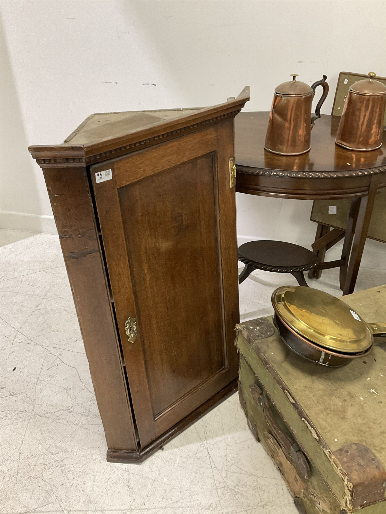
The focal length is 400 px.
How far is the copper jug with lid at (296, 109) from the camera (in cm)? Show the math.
Endpoints: (296, 74), (279, 154)
Physical size ≈ 28.5 cm
Size in pixels = √((296 - 279)² + (154 - 74)²) = 82 px
Depth = focal length · physical size / size in pixels = 400 · 28.5 / 82 = 139.0 cm
